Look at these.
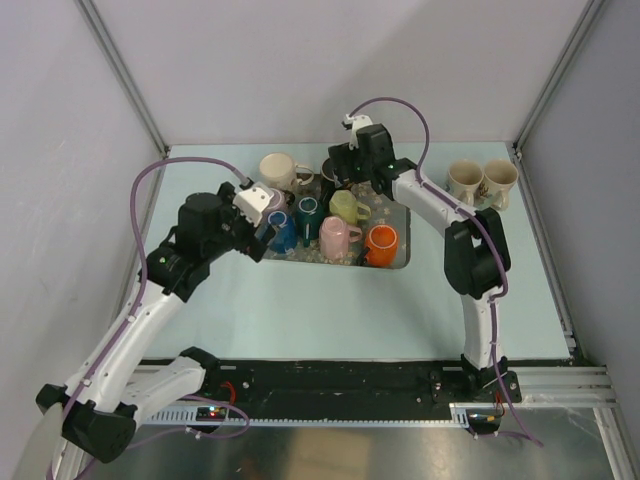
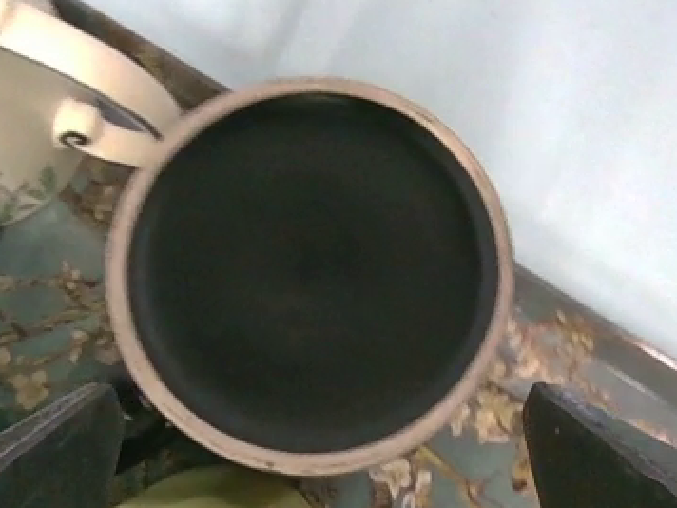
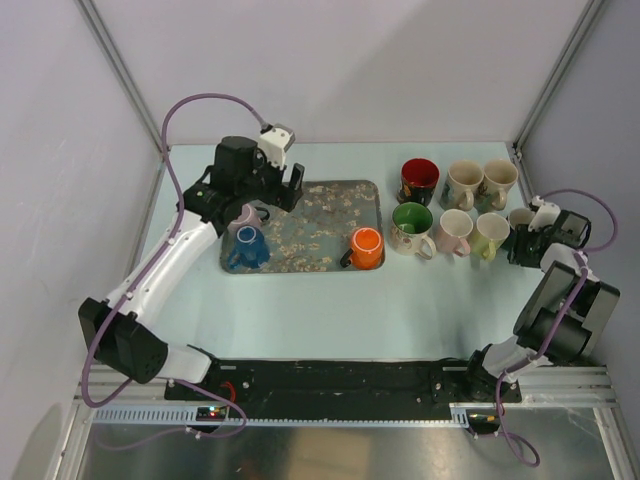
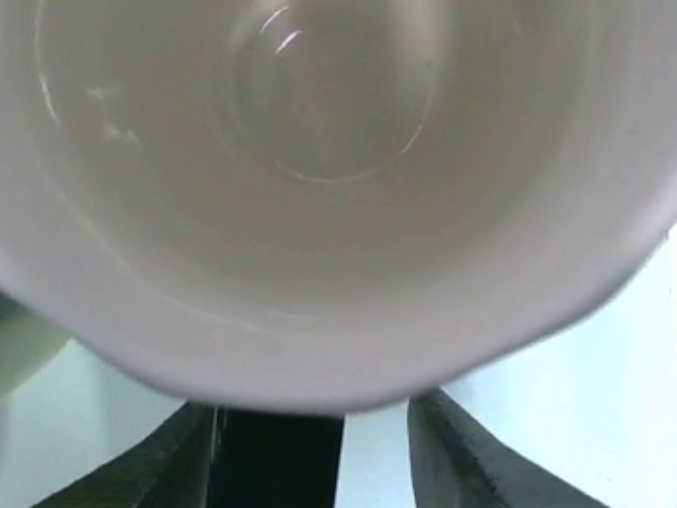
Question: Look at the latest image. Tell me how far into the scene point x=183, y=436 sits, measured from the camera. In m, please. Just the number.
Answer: 0.110

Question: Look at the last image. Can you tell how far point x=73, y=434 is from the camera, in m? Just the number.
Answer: 0.188

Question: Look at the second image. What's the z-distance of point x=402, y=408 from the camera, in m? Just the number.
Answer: 0.177

